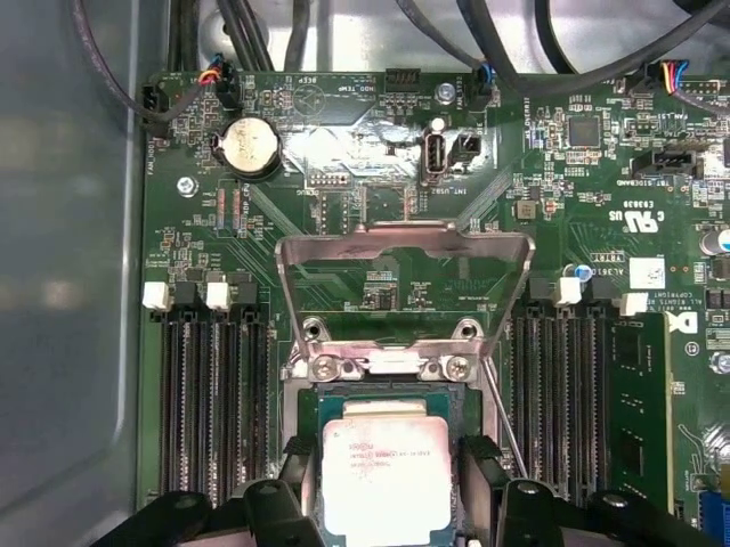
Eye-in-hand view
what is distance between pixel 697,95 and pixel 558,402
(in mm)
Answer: 128 mm
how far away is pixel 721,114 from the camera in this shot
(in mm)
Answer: 161 mm
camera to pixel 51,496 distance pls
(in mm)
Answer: 121 mm
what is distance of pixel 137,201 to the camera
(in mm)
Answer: 163 mm
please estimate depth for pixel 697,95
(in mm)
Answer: 169 mm
